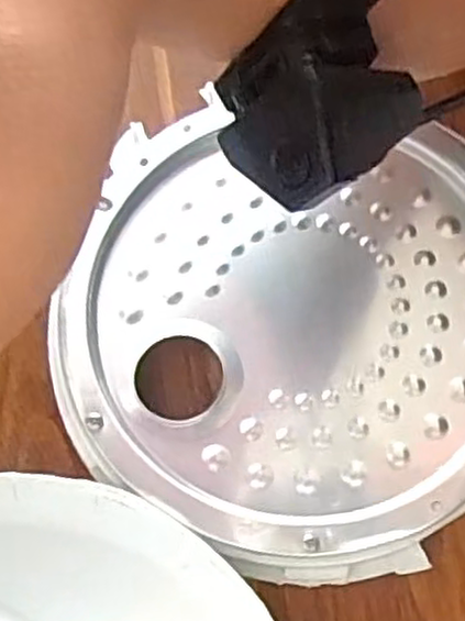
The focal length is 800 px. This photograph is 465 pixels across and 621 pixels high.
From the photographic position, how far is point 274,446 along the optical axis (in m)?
0.290

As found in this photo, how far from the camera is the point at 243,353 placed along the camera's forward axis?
1.000 feet

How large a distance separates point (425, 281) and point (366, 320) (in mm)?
27

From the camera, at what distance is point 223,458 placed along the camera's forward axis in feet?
0.945

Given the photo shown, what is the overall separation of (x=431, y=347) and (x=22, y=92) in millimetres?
208

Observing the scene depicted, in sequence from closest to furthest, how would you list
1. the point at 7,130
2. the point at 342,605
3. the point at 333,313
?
the point at 7,130, the point at 342,605, the point at 333,313

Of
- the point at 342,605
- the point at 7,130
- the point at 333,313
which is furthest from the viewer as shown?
the point at 333,313

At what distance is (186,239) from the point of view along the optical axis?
323 mm

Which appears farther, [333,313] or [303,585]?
[333,313]

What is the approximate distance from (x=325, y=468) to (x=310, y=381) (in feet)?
0.110

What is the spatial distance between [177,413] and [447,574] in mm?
114

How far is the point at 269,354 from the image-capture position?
30.4 cm

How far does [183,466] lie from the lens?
0.939 ft

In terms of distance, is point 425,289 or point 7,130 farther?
point 425,289

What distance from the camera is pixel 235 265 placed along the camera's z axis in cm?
31.9

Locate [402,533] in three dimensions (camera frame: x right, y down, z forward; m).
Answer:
(0.060, 0.078, 0.272)

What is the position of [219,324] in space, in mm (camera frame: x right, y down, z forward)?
(-5, 6, 310)

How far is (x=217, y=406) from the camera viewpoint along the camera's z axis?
0.968ft

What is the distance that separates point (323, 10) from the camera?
219 mm

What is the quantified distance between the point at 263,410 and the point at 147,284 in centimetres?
6.8

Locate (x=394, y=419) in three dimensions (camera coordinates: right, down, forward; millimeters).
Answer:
(60, 40, 290)

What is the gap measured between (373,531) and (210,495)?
0.059 meters
